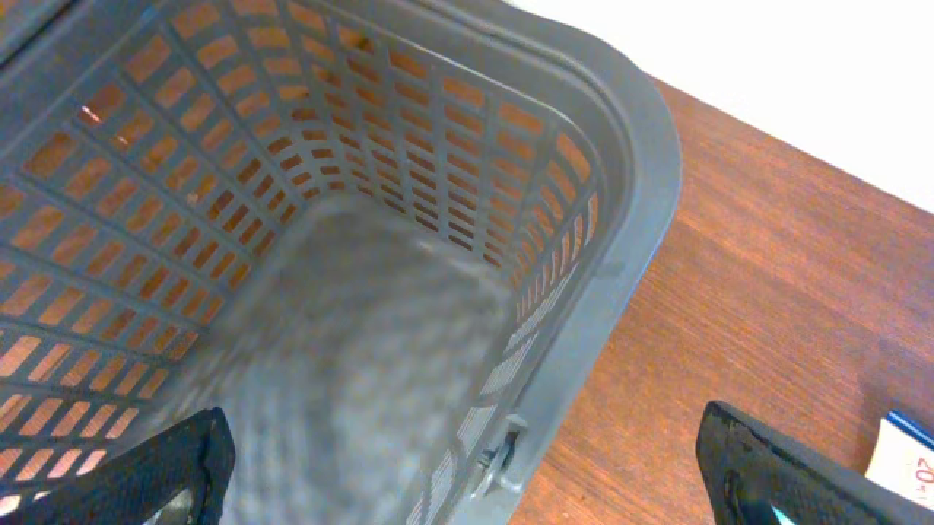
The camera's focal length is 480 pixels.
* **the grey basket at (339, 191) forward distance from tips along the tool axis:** 0.360 m
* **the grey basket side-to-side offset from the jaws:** left: 0.122 m
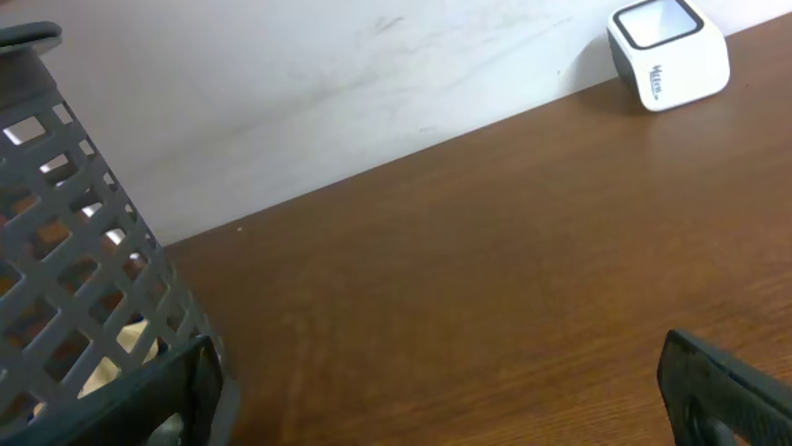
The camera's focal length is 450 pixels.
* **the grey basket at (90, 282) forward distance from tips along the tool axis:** 0.122 m
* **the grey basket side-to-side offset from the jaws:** left: 0.189 m
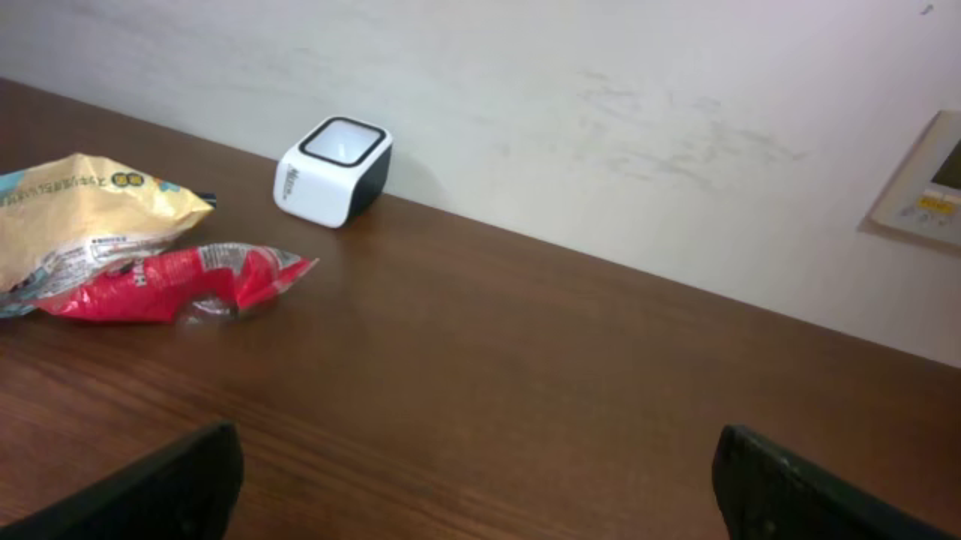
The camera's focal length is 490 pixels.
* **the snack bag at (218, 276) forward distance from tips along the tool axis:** 0.231 m
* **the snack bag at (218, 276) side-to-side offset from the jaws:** left: 0.181 m
